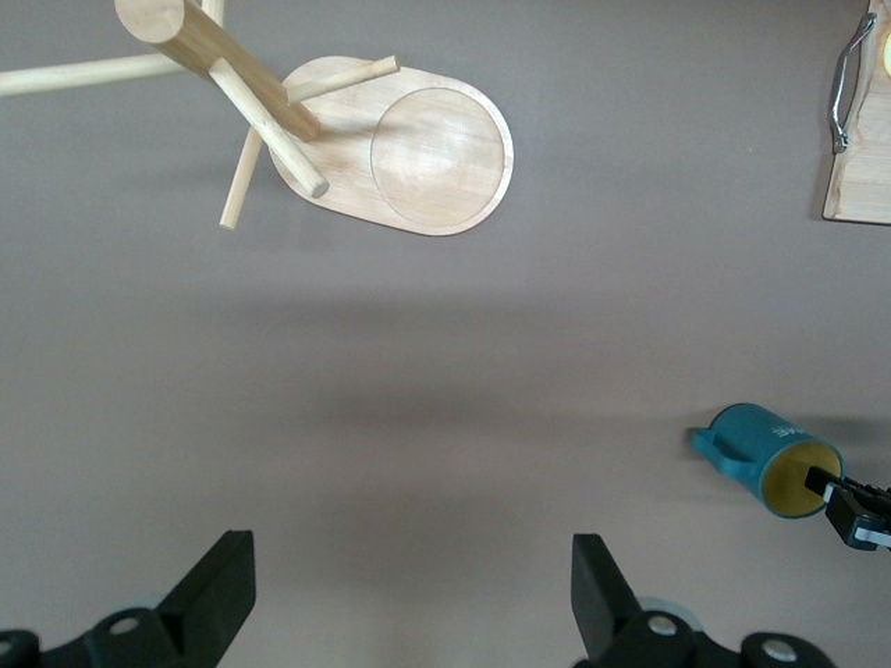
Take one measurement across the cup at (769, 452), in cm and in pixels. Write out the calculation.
Physical size ≈ 7.1 cm
Edge pixels: (747, 488), (788, 423)
Apparent size = sqrt((788 - 747)^2 + (488 - 423)^2) = 77 px
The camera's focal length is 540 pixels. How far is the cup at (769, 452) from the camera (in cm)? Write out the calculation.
Depth = focal length * physical size / apparent size = 540 * 7.1 / 77 = 49.8 cm
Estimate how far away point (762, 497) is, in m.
0.489
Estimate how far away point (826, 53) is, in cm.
48.8
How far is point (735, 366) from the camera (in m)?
0.555
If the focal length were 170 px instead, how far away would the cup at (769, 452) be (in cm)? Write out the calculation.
Depth = focal length * physical size / apparent size = 170 * 7.1 / 77 = 15.7 cm
